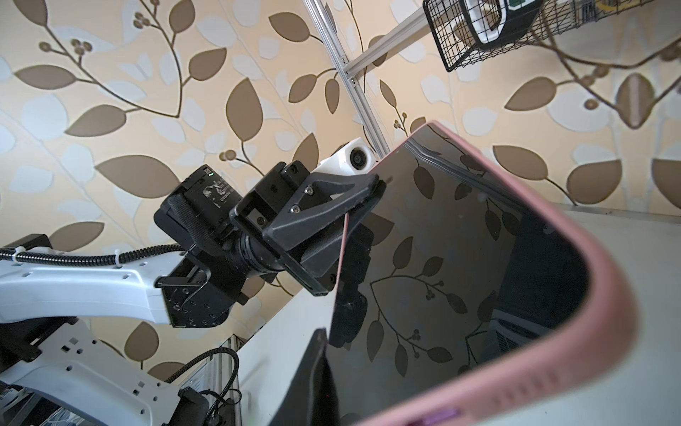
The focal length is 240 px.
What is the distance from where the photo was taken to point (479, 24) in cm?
27.7

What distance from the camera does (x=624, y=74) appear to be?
0.326 metres

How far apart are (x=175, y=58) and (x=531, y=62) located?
74.9cm

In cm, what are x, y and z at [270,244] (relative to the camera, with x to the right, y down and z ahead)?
(-6.0, 2.7, 18.9)

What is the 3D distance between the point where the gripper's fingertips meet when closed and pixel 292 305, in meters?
0.635

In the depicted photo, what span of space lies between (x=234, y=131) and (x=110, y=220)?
0.345m

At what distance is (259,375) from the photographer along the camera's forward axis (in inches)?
21.39

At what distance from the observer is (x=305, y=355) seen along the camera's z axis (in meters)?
0.081

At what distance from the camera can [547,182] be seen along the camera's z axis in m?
0.480

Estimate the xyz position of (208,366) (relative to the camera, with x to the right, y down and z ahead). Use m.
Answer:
(-0.373, 0.398, 0.643)

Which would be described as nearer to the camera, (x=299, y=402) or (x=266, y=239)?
(x=299, y=402)

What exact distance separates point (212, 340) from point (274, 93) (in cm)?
68.1

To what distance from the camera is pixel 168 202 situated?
23.0 cm

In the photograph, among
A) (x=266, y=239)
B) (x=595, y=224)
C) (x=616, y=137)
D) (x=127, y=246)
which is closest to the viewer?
(x=266, y=239)

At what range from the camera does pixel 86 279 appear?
0.256 m

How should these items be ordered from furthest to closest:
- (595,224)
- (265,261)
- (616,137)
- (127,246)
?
(127,246) → (595,224) → (616,137) → (265,261)

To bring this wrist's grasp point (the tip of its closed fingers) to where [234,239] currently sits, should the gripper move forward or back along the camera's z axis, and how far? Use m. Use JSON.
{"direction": "forward", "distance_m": 0.156}

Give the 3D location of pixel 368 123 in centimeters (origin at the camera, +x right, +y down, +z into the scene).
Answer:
(7.6, -26.3, 79.3)

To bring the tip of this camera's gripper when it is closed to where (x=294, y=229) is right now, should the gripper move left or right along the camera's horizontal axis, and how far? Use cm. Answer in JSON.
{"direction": "left", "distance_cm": 3.9}

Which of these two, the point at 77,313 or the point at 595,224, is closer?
the point at 77,313

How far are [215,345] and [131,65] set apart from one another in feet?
2.275

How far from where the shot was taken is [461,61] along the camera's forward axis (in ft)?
1.066

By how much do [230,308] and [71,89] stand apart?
610 millimetres

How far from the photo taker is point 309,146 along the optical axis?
2.453 ft

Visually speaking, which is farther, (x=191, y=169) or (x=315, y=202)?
(x=191, y=169)

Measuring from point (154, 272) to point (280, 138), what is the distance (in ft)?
1.693

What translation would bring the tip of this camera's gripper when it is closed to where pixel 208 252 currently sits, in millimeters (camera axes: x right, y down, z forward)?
(-140, -9, 147)
